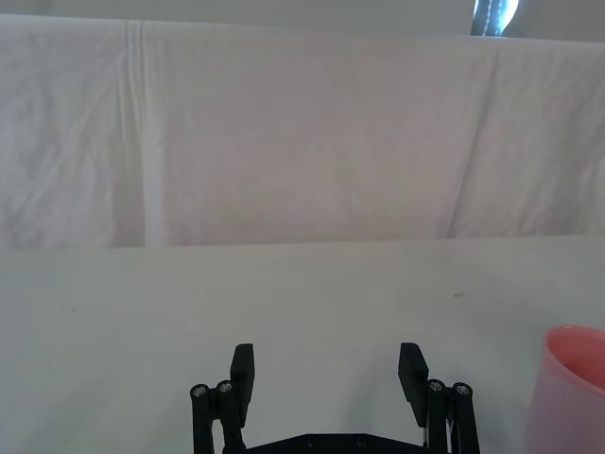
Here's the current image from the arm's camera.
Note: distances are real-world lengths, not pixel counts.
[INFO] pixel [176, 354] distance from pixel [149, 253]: 22.4 centimeters
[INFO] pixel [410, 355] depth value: 16.8 centimeters
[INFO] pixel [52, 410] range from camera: 30.6 centimeters
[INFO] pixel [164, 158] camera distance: 55.3 centimeters
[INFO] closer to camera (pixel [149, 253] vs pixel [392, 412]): pixel [392, 412]
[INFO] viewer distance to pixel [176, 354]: 36.3 centimeters
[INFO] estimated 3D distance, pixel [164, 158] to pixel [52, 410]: 35.3 centimeters
